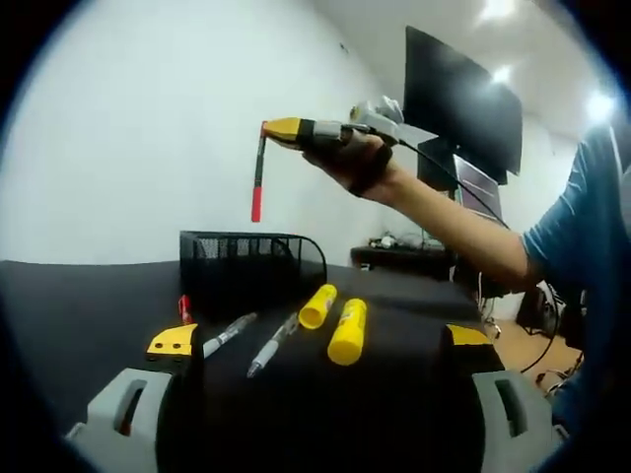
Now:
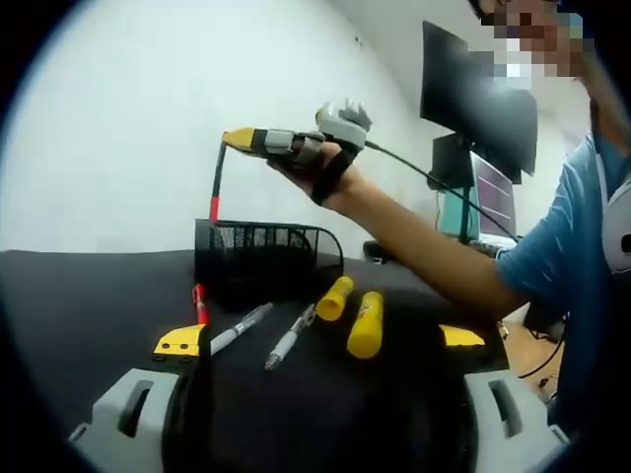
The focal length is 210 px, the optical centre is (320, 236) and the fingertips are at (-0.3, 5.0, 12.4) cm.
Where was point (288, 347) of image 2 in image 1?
[269, 355]
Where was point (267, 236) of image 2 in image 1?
[251, 246]
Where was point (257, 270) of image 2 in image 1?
[241, 280]
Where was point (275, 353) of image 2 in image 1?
[257, 361]
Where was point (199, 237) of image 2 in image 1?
[184, 249]
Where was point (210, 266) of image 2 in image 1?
[195, 277]
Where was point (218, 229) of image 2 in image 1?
[201, 240]
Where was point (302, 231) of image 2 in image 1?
[285, 240]
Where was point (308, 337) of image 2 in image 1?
[290, 345]
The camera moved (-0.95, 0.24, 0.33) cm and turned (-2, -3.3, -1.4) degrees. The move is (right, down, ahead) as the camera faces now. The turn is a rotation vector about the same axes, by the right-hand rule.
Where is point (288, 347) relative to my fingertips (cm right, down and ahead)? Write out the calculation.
Same point in image 1: (269, 355)
Lens distortion: too large to triangulate
Depth by eye: about 15.8 cm
Right of the camera: about -2.7 cm
Down from the camera: about 9.4 cm
Offset = (right, down, depth) - fingertips = (-2.7, 9.4, 15.8) - (-0.3, 5.0, 12.4) = (-2.4, 4.4, 3.4) cm
If I closed now, would that point be between the fingertips? no
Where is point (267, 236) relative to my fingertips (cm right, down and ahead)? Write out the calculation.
Same point in image 1: (251, 246)
Lens distortion: small
Corrected for the turn = (251, 246) rotated by (2, 3.3, 1.4) degrees = (264, 237)
Shift in x = 264 - 267 = -3 px, too small to triangulate
Depth by eye: about 32.1 cm
Right of the camera = (x - centre x) * depth / focal length = (267 - 320) * 32.1 / 210 = -8.1 cm
Down from the camera = (y - centre y) * depth / focal length = (236 - 236) * 32.1 / 210 = 0.0 cm
Offset = (right, down, depth) - fingertips = (-8.1, 0.0, 32.1) - (-0.3, 5.0, 12.4) = (-7.8, -5.0, 19.7) cm
If I closed now, would that point be between the fingertips? no
